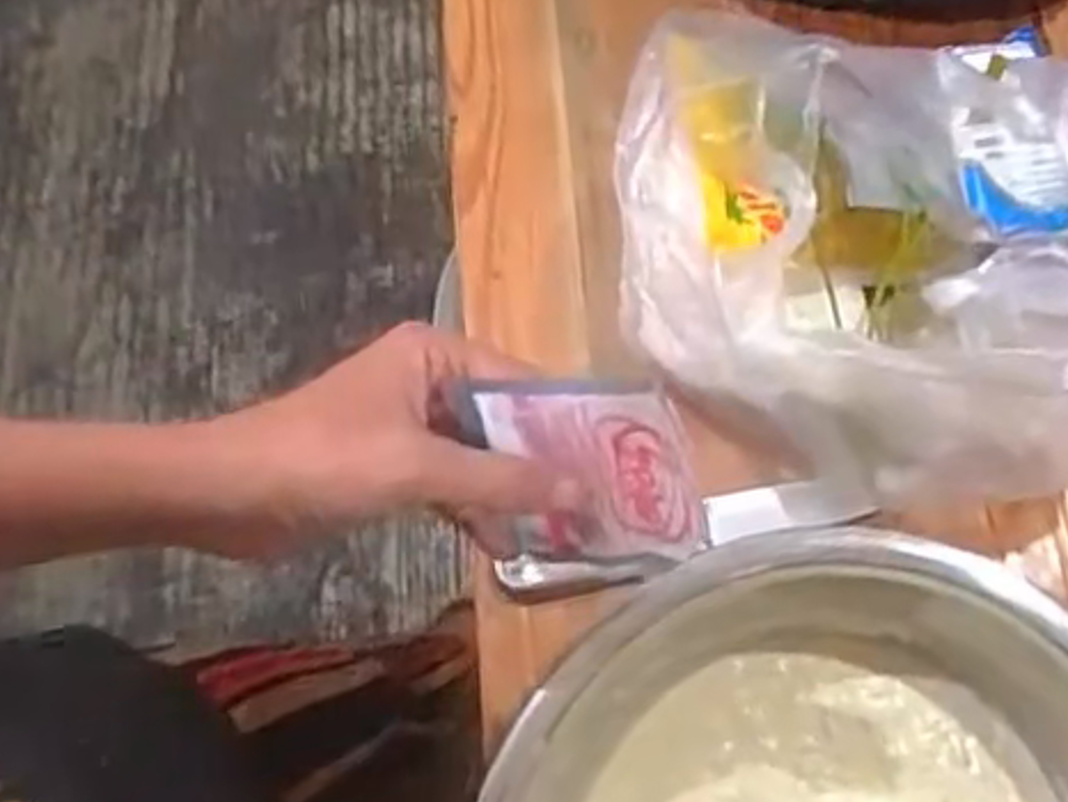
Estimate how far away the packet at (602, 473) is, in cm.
44.1
